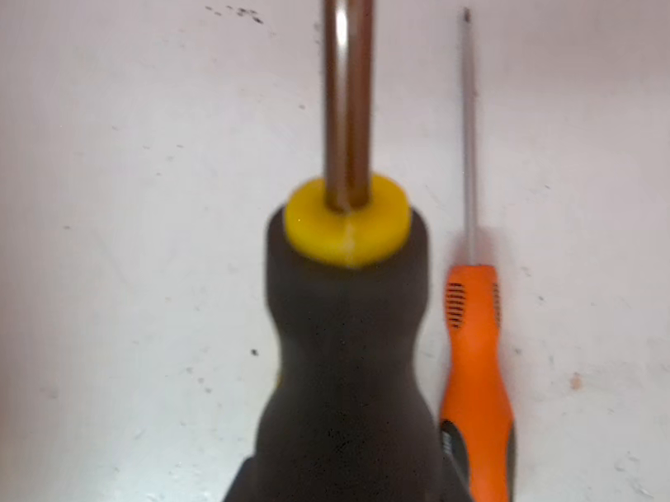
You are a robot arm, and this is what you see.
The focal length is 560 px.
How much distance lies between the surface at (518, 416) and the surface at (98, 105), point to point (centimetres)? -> 21.9 cm.
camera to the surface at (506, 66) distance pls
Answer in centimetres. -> 22.8 cm.
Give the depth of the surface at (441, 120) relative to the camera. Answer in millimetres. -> 232 mm.
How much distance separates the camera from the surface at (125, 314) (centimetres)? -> 24.9 cm.
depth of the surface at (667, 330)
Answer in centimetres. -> 23.0 cm.
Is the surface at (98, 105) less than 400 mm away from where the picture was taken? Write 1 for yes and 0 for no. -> 1
